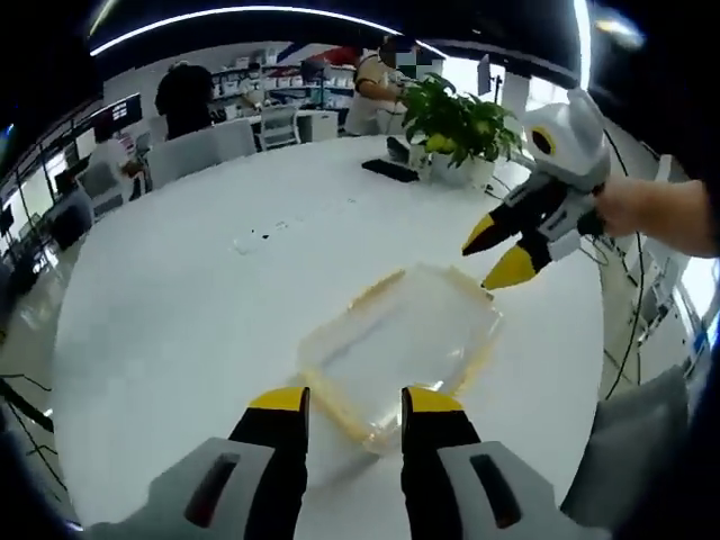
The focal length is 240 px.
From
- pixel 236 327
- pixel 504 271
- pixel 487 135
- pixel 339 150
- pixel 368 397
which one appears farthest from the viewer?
pixel 339 150

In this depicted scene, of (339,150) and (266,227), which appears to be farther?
(339,150)

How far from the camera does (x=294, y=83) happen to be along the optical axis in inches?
142.42

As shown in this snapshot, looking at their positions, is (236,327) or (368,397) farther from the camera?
(236,327)

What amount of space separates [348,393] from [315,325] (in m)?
0.085

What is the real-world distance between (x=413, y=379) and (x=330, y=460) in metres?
0.113

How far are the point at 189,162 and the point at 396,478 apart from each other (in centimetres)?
102.0

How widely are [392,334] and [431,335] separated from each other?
47 millimetres

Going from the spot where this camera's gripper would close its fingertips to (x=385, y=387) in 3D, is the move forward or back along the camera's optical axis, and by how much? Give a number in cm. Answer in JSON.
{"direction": "forward", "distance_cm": 8.7}

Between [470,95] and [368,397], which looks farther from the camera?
[470,95]

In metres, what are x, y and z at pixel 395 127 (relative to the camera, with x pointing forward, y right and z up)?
(1.229, 0.240, 0.919)

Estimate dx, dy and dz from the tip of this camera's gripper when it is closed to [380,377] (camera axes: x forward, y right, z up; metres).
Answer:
(0.095, 0.027, -0.047)

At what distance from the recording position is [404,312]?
28.1 cm

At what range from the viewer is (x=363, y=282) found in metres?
0.311

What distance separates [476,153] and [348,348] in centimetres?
63.3

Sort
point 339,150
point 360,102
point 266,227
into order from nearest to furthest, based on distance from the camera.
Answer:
point 266,227 → point 339,150 → point 360,102

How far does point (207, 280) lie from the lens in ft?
0.953

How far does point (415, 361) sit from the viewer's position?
23.4 cm

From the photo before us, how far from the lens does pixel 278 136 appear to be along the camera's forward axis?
2452mm

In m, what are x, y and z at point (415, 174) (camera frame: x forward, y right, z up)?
(0.627, 0.172, 0.298)

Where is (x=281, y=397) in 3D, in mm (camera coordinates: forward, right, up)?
(91, -32, -52)

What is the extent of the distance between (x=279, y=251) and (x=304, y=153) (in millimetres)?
586

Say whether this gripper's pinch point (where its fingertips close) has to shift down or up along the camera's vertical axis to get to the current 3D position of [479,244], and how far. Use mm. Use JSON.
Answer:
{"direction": "up", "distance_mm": 85}

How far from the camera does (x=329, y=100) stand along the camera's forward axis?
3535 mm

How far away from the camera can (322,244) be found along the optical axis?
364 mm

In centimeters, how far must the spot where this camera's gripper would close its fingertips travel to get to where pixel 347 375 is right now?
10.4

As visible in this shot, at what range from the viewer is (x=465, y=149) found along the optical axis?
0.524m
